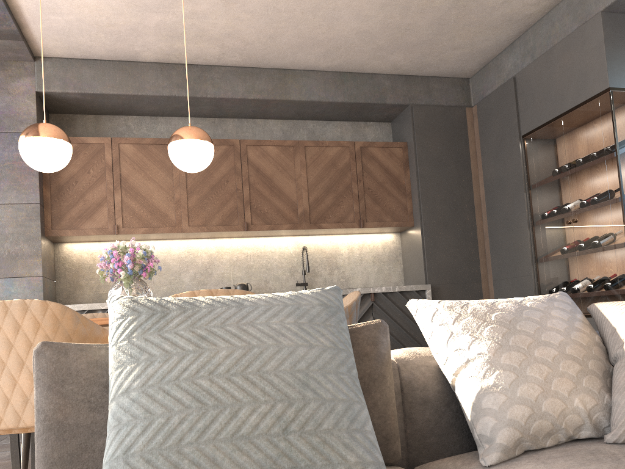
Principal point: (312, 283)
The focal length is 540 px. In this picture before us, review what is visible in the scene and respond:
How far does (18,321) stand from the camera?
1798 millimetres

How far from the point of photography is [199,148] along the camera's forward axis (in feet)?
8.97

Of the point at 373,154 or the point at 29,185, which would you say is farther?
the point at 373,154

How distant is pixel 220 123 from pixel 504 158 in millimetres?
2755

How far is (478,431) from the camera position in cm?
120

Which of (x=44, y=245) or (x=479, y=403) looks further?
(x=44, y=245)

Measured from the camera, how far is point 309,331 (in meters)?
1.11

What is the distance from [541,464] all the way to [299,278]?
439cm

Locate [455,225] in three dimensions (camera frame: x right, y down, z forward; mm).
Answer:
(1412, -583, 5341)

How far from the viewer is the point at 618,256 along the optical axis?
385 cm

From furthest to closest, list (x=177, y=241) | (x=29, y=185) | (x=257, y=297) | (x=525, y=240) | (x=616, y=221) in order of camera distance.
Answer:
1. (x=177, y=241)
2. (x=525, y=240)
3. (x=29, y=185)
4. (x=616, y=221)
5. (x=257, y=297)

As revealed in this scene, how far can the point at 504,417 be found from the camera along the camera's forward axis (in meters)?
1.18

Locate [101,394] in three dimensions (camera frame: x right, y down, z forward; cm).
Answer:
(-43, 22, 109)

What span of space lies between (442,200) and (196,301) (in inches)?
179

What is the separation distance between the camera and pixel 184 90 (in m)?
4.80

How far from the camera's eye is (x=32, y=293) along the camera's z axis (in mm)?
4361

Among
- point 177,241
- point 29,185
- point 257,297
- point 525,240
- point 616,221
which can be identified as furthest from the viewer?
point 177,241

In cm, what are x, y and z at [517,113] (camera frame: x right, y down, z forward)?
(184, -153, 482)

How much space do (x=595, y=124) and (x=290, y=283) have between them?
2.96 metres

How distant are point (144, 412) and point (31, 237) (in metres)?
4.03

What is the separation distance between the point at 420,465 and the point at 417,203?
4.21 m

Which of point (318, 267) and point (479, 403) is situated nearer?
point (479, 403)

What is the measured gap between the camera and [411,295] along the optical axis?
201 inches
